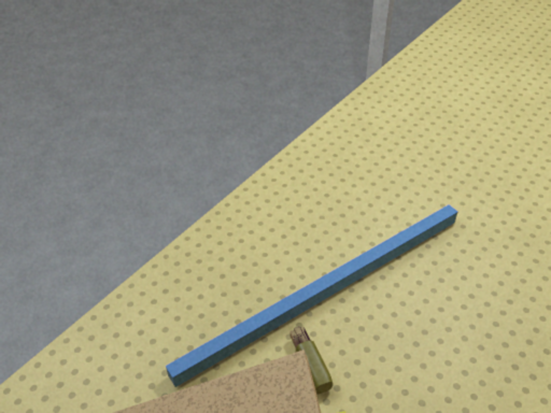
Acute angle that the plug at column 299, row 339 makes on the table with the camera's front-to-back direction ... 20 degrees
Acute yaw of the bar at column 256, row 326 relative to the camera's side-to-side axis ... 34 degrees
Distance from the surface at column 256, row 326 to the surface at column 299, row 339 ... 0.03 m
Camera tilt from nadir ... 45 degrees
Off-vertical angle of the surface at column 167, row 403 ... 74 degrees
